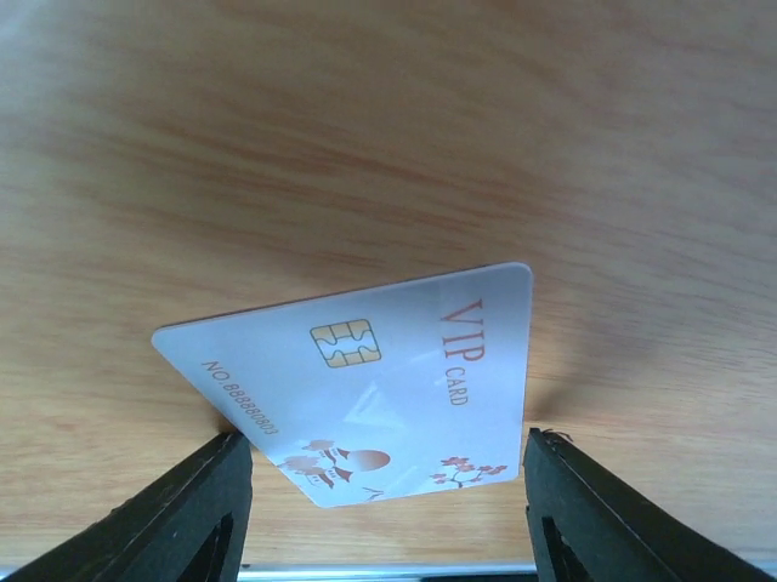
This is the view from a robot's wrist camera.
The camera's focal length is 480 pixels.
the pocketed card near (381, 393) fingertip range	0.7in
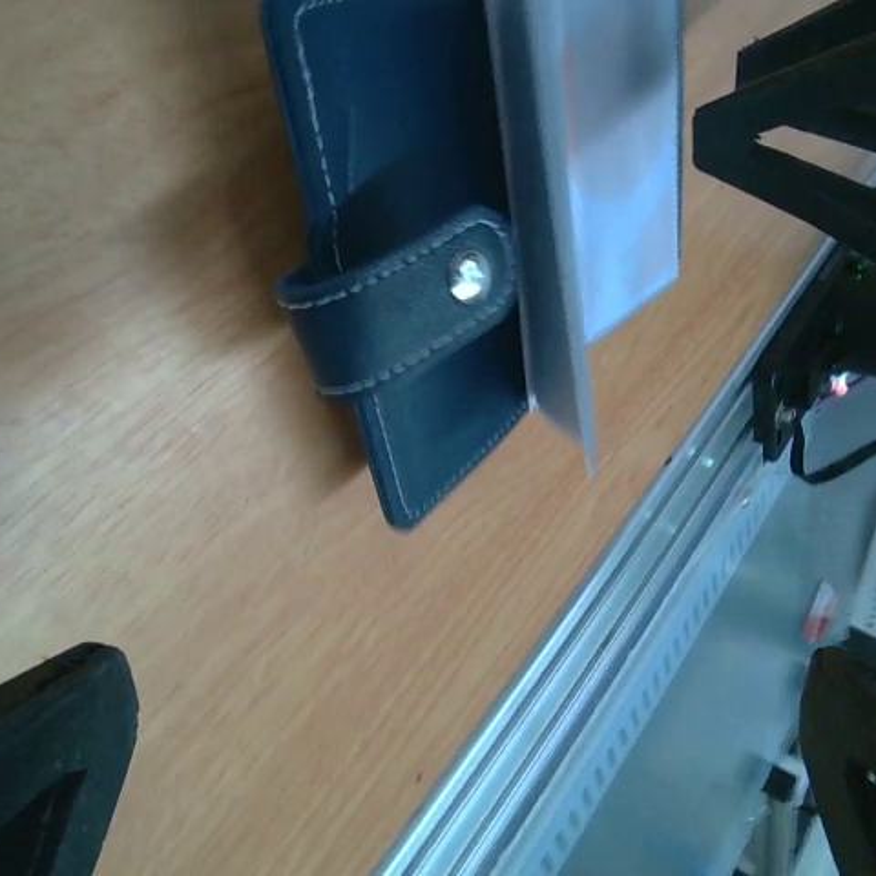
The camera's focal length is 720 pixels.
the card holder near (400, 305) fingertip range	2.3in
